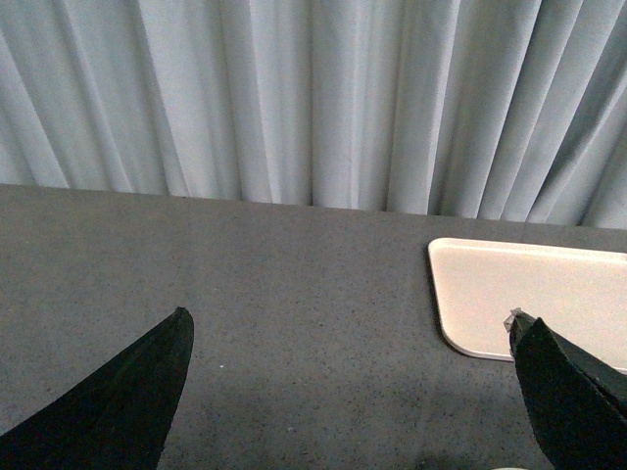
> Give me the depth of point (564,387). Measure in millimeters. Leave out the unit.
80
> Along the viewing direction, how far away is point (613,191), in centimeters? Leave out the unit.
62.2
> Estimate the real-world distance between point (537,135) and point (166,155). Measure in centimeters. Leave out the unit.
59.7
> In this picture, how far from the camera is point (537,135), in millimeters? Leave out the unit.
573
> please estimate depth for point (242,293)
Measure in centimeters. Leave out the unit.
48.9
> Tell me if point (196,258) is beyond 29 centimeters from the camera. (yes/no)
Yes
